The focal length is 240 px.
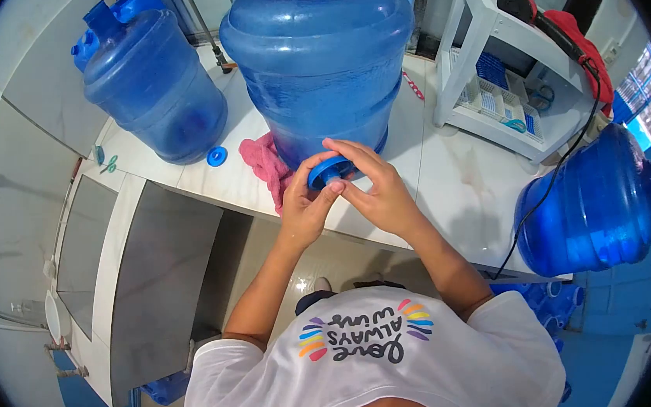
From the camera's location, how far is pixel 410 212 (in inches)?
10.15

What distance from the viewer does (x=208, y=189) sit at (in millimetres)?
548

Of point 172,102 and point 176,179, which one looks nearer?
point 172,102

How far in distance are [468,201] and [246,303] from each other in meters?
0.503

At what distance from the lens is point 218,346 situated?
0.257m

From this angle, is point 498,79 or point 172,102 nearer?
point 172,102

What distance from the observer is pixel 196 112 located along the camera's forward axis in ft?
1.719

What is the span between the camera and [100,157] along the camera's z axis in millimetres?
626

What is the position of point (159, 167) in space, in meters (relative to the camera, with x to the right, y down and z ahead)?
(-0.491, -0.104, 0.582)

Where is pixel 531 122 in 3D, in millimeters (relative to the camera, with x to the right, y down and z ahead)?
(595, -230, 469)

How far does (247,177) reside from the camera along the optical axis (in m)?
0.543

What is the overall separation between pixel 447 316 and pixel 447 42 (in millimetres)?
691

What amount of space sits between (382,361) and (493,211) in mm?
493

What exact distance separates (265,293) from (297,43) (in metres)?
0.311

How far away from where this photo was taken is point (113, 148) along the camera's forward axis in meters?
0.628

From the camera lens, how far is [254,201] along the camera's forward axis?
0.528m

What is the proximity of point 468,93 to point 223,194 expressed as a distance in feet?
2.175

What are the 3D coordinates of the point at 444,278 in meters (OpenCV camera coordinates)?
(0.166, 0.104, 0.292)

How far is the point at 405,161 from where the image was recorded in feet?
1.760

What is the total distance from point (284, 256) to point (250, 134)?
1.266 ft
